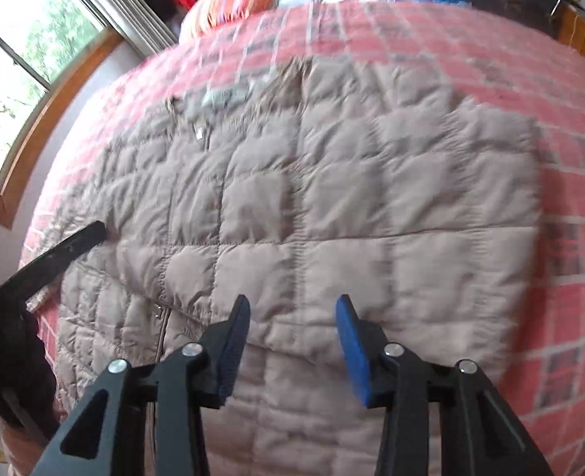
Give the depth of the spot at pixel (126,120) relative to the camera.
(1) 14.5 cm
(2) 38.7 cm
(3) 63.1 cm
(4) 23.7 cm
Answer: 2
What's the camera's distance to the spot at pixel (349,280)?
(1) 14.0 cm
(2) 6.6 cm
Answer: 1
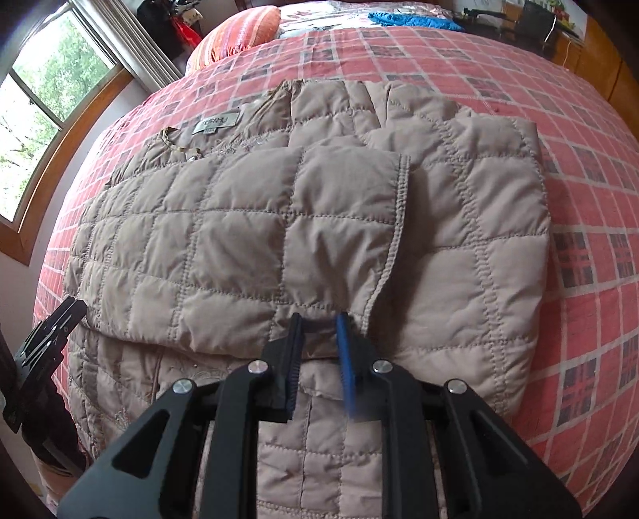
Give the depth of the spot at pixel (357,189) relative to the camera.
(1) 12.4 cm
(2) 5.7 cm
Answer: 1
What's the camera's distance to the spot at pixel (366,347)?
(1) 43.9 cm
(2) 95.9 cm
(3) 9.2 cm
(4) 20.1 cm
Answer: 3
